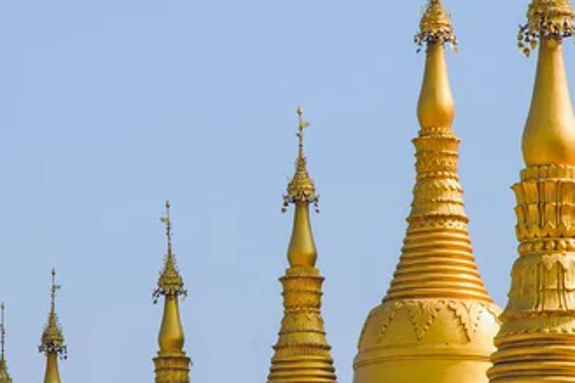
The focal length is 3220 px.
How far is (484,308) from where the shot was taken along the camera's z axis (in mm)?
45166

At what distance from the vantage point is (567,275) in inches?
1443

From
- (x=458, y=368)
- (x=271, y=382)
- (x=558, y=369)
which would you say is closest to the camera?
(x=558, y=369)

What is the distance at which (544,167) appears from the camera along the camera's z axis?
122 feet

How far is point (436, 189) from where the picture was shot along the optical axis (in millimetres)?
46460

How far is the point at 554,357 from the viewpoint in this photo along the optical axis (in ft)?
118

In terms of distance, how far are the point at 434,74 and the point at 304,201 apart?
24.3ft

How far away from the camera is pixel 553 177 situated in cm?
3700

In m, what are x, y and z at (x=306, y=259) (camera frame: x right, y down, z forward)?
(0.32, 1.13, 53.59)

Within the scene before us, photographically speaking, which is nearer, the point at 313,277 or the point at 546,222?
the point at 546,222

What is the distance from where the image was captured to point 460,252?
45797 mm

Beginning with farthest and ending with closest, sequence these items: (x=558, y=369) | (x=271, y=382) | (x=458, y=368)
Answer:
(x=271, y=382) > (x=458, y=368) > (x=558, y=369)

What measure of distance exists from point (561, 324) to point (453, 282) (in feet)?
29.8

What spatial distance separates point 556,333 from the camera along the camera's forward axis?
36.2m

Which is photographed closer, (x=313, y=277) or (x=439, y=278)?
(x=439, y=278)

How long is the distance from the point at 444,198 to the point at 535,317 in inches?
388

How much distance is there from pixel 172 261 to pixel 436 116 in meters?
15.6

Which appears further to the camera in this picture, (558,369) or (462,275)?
(462,275)

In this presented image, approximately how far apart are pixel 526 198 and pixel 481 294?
27.7 feet

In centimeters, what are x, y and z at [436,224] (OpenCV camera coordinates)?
(212, 47, 4592)

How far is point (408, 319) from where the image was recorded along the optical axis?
45092 millimetres

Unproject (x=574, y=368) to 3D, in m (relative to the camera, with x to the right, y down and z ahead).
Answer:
(3.20, 1.97, 36.04)

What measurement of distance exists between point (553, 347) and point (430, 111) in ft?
37.5
